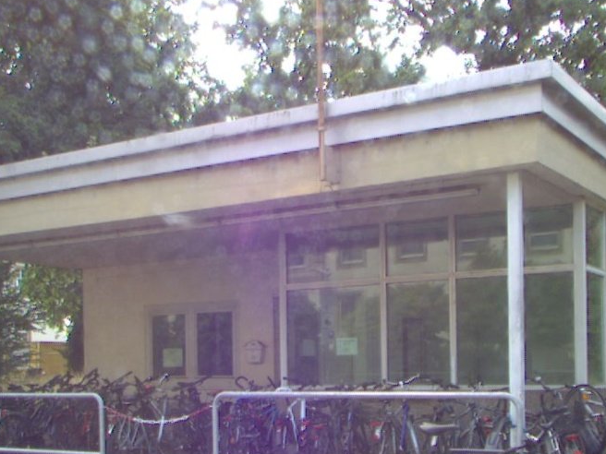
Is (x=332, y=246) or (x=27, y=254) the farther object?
(x=27, y=254)

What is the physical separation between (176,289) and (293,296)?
4.03m

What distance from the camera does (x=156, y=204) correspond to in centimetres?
1046

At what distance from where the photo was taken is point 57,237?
1206 centimetres

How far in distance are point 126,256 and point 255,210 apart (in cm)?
488

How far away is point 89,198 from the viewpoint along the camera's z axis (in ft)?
36.2

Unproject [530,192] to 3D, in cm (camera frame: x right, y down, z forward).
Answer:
(235, -33, 967)

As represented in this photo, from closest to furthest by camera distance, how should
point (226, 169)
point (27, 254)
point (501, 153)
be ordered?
1. point (501, 153)
2. point (226, 169)
3. point (27, 254)

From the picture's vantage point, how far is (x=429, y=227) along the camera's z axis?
11.6 meters

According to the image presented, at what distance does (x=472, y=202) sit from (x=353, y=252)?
366 cm

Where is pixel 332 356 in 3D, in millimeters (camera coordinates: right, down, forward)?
(369, 1573, 11404)

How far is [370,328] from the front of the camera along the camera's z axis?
1346 centimetres

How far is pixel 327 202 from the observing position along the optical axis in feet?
32.5

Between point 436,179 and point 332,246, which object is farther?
point 332,246

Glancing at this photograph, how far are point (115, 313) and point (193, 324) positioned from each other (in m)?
1.75

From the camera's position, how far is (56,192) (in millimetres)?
11319

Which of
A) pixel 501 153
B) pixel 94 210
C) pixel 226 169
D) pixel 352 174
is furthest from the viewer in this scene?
pixel 94 210

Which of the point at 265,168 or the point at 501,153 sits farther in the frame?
the point at 265,168

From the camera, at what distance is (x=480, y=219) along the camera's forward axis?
11223mm

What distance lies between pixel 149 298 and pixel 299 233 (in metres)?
4.65

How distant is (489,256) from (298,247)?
4.44 meters

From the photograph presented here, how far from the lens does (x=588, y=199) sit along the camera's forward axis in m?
10.2

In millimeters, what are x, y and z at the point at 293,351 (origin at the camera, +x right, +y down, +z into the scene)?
(-127, 1553, 11735)
